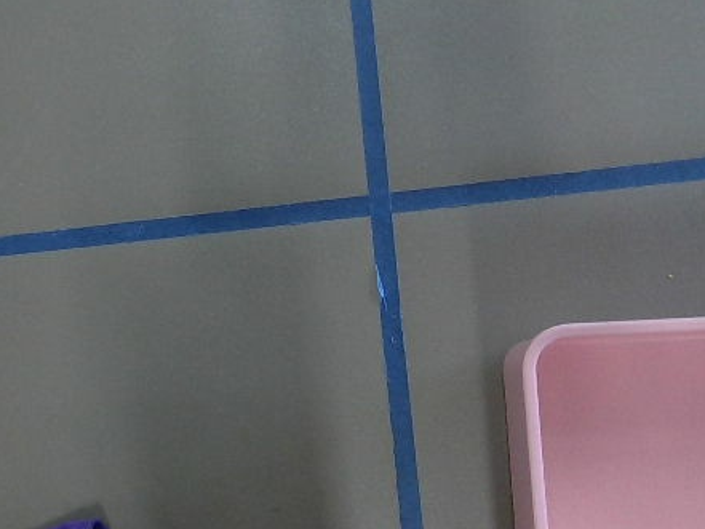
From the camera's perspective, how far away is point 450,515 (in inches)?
13.55

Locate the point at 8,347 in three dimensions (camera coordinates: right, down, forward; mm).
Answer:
(-172, 42, 359)

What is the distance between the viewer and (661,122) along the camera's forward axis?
0.351 m

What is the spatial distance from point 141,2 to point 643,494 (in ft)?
1.089

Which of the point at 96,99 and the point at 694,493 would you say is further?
the point at 96,99

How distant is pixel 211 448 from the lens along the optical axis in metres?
0.352

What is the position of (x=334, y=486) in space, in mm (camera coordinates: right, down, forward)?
(-8, 105, 348)

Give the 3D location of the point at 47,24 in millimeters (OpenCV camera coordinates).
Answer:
(-155, -122, 367)

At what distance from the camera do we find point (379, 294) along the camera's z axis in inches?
13.86

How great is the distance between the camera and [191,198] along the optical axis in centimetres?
35.9

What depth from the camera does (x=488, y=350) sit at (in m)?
0.348

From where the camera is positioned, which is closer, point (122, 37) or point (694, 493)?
point (694, 493)

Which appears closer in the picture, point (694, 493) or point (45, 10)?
point (694, 493)

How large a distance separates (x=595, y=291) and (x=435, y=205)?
0.083 m

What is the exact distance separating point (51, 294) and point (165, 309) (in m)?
0.059

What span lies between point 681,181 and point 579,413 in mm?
116

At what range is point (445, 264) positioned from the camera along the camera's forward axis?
351 millimetres

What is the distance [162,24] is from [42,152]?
0.289 ft

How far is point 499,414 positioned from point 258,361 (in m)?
0.116

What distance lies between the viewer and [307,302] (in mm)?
353

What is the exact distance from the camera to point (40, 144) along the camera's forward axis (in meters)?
0.364
